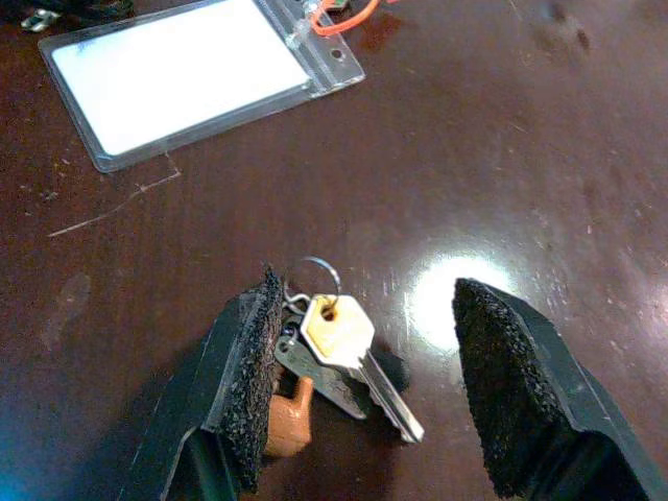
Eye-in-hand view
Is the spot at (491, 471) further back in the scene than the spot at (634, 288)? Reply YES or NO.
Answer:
NO
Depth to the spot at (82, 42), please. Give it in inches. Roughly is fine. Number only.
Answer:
6
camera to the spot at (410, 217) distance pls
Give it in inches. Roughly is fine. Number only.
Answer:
6
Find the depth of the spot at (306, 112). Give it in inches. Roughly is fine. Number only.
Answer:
7
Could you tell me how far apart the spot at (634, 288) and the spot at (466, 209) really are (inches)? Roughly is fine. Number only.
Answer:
3
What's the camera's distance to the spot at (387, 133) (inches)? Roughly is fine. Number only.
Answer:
7
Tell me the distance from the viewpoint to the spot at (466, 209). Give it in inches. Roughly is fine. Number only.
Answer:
6
